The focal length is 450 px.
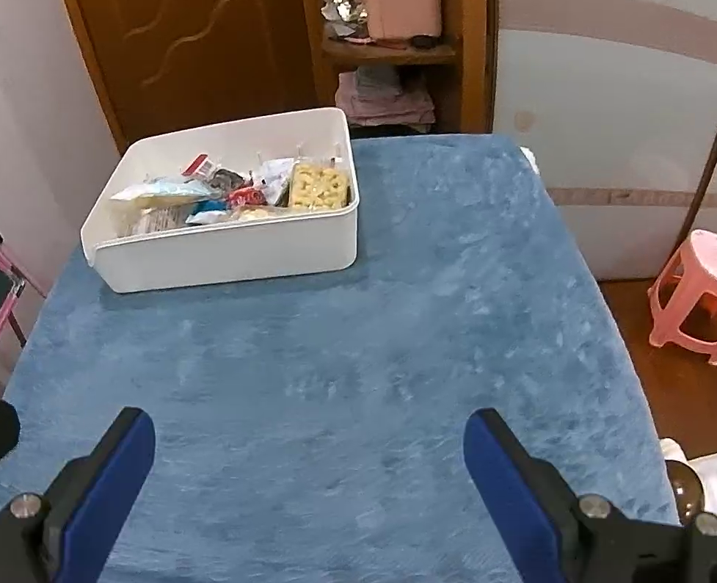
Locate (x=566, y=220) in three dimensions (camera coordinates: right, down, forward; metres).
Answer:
(0.582, -0.192, 1.141)

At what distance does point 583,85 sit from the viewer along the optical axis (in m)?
0.852

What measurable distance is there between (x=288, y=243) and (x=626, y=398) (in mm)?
353

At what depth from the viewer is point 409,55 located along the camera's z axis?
87.7 centimetres

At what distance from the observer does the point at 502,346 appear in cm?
39.4

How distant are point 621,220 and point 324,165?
1.030 metres

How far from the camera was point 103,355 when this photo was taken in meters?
0.413

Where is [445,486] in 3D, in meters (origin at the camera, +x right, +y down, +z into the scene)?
(0.068, 0.146, 0.311)

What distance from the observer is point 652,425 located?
0.321m

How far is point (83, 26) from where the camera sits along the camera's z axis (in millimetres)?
1177

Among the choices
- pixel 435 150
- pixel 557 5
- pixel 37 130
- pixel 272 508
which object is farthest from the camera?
pixel 37 130

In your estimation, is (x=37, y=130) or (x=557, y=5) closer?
(x=557, y=5)

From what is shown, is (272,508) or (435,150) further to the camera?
(435,150)

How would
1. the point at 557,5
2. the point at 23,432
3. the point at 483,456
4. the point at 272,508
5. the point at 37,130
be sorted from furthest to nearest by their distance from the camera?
the point at 37,130, the point at 557,5, the point at 23,432, the point at 272,508, the point at 483,456

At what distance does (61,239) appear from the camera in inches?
48.34

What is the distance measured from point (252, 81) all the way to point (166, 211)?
3.797 ft

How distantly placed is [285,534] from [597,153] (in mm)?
1090

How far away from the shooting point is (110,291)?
478 millimetres

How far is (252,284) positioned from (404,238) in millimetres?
178

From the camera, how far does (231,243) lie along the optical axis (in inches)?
16.87

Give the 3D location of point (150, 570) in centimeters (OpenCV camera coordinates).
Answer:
(-15.3, 21.6, 26.8)

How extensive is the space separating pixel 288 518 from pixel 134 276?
31.0cm

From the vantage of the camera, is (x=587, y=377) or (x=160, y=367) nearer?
(x=587, y=377)
